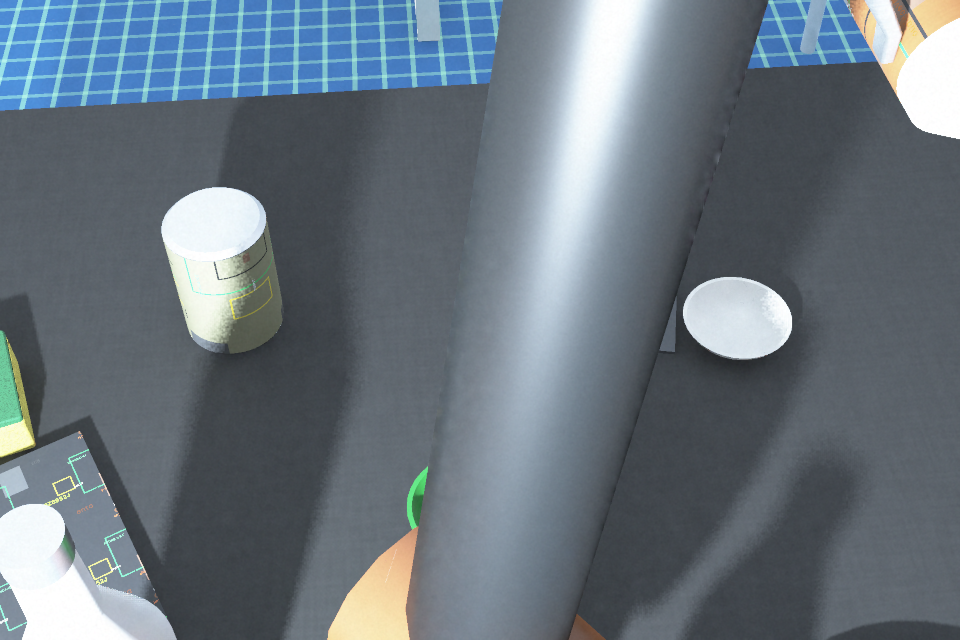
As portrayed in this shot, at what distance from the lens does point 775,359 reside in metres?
0.945

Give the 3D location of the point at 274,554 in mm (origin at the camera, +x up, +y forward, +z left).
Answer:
(-157, 838, 137)

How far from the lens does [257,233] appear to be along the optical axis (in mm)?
883

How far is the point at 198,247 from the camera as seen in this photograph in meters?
0.871

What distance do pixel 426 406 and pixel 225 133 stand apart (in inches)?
14.05

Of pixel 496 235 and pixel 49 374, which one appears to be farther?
pixel 49 374

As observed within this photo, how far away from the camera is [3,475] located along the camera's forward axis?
0.861m

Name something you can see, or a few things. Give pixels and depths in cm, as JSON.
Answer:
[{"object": "bowl", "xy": [737, 318], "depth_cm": 96.6}]

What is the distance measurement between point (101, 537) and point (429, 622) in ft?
1.212

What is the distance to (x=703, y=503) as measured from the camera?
2.828ft

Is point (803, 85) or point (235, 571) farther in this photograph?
point (803, 85)

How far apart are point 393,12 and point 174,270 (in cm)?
166.3

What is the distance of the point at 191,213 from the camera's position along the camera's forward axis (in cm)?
89.3

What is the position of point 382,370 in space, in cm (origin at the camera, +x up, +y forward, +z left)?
(-3.8, 94.0, 7.3)

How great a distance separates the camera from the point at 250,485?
2.866 feet

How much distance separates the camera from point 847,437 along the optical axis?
897 mm

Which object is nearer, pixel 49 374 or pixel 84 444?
pixel 84 444

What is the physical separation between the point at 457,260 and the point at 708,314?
0.205 metres
